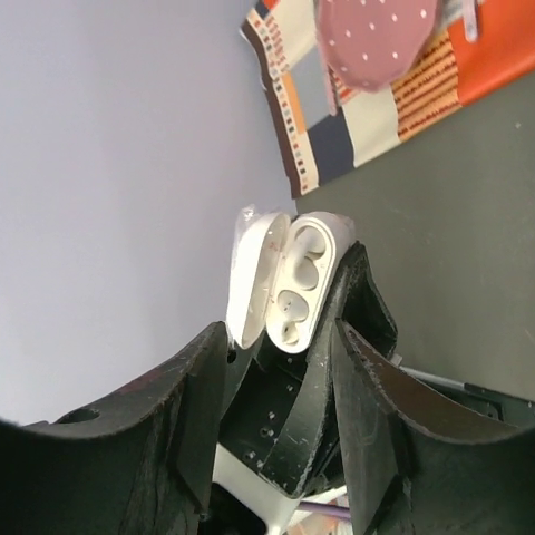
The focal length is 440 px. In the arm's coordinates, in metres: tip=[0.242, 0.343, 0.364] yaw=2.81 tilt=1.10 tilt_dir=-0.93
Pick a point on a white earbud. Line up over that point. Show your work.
White earbud: at (309, 244)
Where the gripper would land: right of the picture
Offset right in the picture ≈ -0.028 m
Offset up in the picture ≈ 0.019 m
Picture right, in the arm's axes = (cos(yaw), sin(yaw)) = (cos(2.81), sin(2.81)) = (-0.946, 0.326)
Picture up, in the arm's axes = (-sin(yaw), cos(yaw)) = (-0.326, -0.946)
Move = offset right × picture right + offset up × picture up = -0.028 × (-0.946, 0.326) + 0.019 × (-0.326, -0.946) = (0.020, -0.027) m
Target = tip + move = (0.242, 0.343) + (0.020, -0.027) = (0.262, 0.316) m
Length of the move = √(0.020² + (-0.027)²) = 0.034 m
Already lined up (within 0.02 m)? 0.034 ≥ 0.02, so no
